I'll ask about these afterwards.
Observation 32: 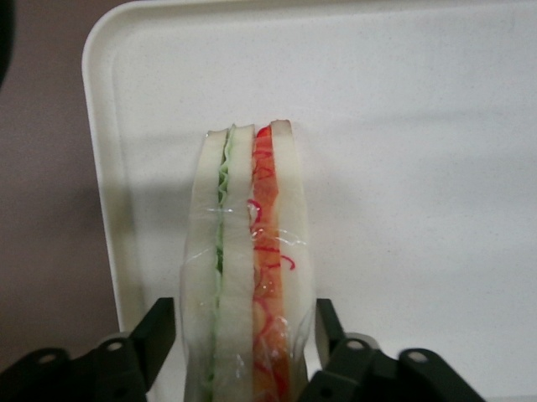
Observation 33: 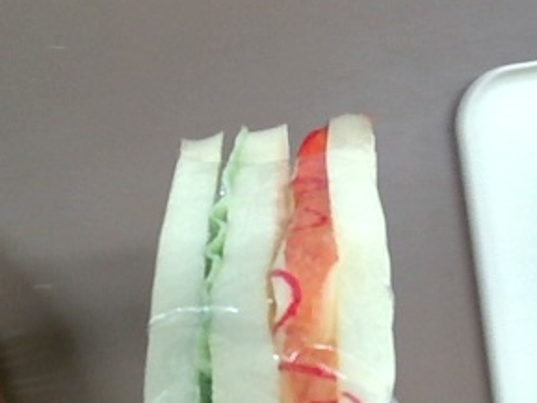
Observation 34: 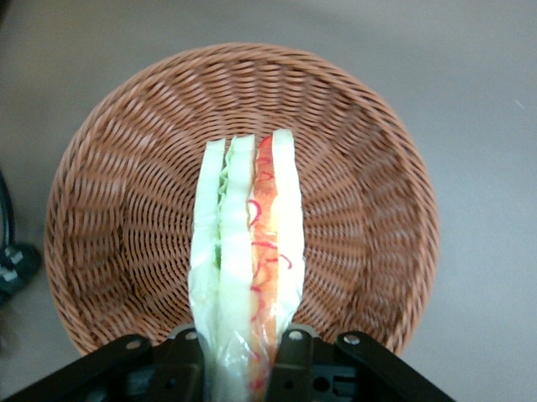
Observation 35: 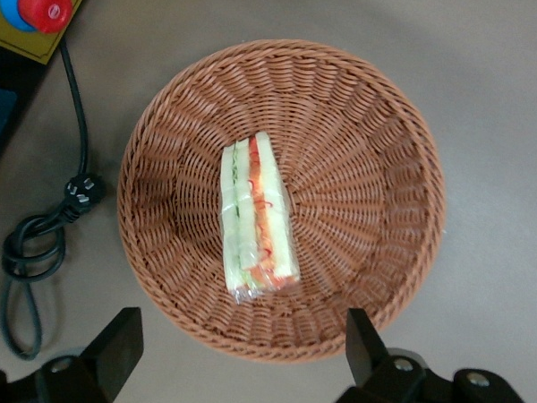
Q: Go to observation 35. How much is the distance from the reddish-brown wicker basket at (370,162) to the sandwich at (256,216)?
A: 14.0 cm
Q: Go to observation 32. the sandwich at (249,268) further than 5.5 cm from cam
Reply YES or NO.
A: YES
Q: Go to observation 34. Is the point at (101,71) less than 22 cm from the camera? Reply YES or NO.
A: NO
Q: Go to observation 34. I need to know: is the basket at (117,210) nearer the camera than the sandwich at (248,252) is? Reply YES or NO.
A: NO
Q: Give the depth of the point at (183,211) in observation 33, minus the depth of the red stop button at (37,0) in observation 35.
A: -12.9 cm
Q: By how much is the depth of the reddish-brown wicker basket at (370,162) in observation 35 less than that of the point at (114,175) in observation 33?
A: 10.0 cm
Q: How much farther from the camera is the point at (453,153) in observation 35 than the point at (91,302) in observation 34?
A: 10.1 cm
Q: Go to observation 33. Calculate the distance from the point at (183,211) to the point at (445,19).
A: 32.6 cm
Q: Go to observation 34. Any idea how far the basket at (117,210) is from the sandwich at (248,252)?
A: 20.3 cm
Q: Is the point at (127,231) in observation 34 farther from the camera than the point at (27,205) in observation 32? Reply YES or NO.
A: YES
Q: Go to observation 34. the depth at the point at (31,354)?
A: 29.3 cm
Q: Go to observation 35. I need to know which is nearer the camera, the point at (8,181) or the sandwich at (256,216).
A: The sandwich at (256,216)
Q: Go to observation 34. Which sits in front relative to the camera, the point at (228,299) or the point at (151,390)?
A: The point at (151,390)
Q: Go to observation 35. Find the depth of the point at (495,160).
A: 35.1 cm
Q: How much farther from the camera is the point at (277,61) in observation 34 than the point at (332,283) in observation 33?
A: 11.4 cm
